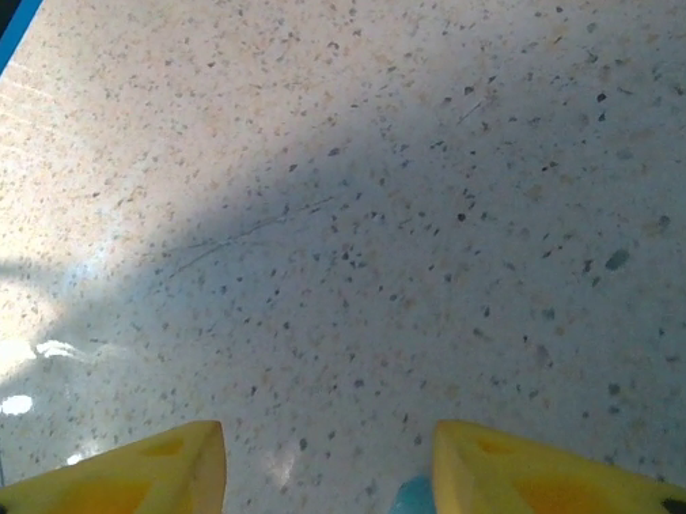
Estimate depth: the point at (291,8). Answer in centimeters.
Answer: 21.1
Estimate depth: the point at (459,392). Answer in centimeters.
Answer: 14.2
Estimate depth: the point at (658,287). Answer in centimeters.
Answer: 12.1
Estimate depth: the point at (190,4). Answer in centimeters.
Answer: 25.6
